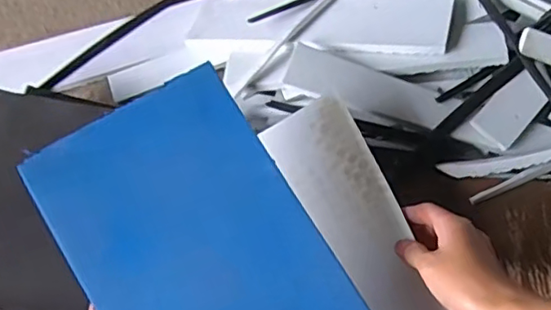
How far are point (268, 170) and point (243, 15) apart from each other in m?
0.249

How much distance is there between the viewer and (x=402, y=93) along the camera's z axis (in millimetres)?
553

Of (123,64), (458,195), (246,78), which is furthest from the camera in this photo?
(123,64)

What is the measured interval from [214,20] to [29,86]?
0.679 feet

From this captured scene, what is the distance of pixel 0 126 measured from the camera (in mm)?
606

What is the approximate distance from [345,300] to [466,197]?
175mm

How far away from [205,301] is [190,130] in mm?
121

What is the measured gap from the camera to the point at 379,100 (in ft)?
1.820

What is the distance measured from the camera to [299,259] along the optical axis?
40.3 centimetres

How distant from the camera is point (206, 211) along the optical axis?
0.415m

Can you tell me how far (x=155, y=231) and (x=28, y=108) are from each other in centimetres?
28.2

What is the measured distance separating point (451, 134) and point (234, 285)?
0.263 metres

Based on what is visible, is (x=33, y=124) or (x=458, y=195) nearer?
(x=458, y=195)

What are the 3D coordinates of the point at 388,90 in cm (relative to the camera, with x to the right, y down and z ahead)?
(11.1, -6.3, 55.8)

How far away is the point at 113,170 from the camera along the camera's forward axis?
42.2 centimetres

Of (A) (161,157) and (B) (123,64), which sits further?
(B) (123,64)

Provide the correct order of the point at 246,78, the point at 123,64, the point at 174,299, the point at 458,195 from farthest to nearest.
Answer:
1. the point at 123,64
2. the point at 246,78
3. the point at 458,195
4. the point at 174,299

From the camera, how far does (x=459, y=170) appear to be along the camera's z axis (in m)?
0.508

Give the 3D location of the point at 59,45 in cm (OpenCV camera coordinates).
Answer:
(-24.6, -12.6, 71.0)

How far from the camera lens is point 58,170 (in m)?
0.418

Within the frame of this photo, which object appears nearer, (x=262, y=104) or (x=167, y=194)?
(x=167, y=194)

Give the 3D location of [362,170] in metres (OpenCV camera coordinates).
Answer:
(0.073, 0.013, 0.476)

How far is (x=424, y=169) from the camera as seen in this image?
520mm
